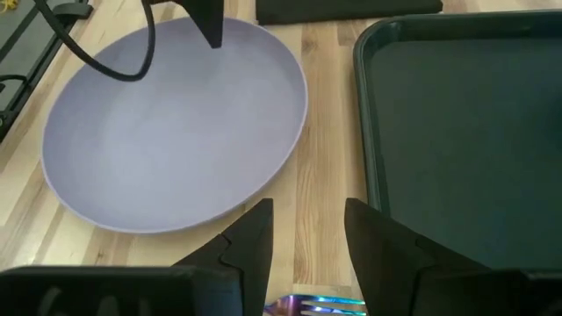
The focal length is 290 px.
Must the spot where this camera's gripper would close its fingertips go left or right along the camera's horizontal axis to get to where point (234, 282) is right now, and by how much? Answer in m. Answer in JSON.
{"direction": "left", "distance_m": 0.020}

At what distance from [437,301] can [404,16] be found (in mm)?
345

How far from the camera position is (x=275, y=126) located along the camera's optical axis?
284 mm

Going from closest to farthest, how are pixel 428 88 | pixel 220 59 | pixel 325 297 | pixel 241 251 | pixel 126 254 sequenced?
pixel 241 251
pixel 325 297
pixel 126 254
pixel 428 88
pixel 220 59

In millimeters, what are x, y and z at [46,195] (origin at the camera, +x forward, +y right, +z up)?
(265, -223, -33)

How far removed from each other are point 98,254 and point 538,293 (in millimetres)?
279

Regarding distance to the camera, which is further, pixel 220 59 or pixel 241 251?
pixel 220 59

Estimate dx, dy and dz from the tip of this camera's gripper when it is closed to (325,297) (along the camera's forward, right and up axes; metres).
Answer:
(0.099, 0.020, -0.082)

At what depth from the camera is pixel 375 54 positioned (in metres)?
0.32

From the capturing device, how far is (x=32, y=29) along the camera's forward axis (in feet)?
1.29

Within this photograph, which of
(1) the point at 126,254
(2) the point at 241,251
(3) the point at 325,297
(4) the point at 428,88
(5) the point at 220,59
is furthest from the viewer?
(5) the point at 220,59

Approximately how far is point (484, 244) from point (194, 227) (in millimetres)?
231

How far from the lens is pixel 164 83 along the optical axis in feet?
1.05

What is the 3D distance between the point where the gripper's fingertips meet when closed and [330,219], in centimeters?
13.5

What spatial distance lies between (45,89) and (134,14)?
0.504 ft

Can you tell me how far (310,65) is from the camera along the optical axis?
32.3 cm

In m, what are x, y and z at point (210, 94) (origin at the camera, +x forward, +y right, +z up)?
(0.309, -0.079, 0.071)

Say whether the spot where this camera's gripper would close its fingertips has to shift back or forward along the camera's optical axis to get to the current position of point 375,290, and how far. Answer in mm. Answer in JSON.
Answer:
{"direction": "back", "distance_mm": 30}

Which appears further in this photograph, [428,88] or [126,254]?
[428,88]

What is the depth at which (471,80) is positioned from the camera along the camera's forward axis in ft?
0.97

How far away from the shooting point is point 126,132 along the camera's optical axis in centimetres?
29.2

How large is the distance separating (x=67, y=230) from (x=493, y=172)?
0.37m

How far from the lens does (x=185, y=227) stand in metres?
0.22

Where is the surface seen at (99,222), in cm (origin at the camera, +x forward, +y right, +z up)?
(21.7, -14.1, -4.8)

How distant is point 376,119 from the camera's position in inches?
10.85

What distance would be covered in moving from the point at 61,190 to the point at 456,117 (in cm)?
35.7

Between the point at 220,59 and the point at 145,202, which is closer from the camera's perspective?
the point at 145,202
